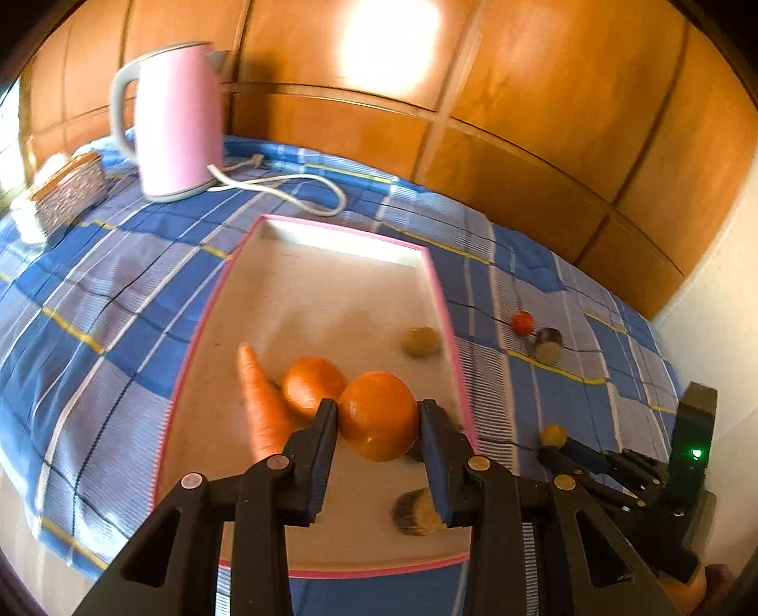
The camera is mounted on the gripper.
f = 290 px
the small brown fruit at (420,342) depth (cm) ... 23.5
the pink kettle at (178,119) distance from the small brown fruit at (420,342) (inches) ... 16.3
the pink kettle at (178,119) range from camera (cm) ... 23.8
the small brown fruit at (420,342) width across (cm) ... 3.4
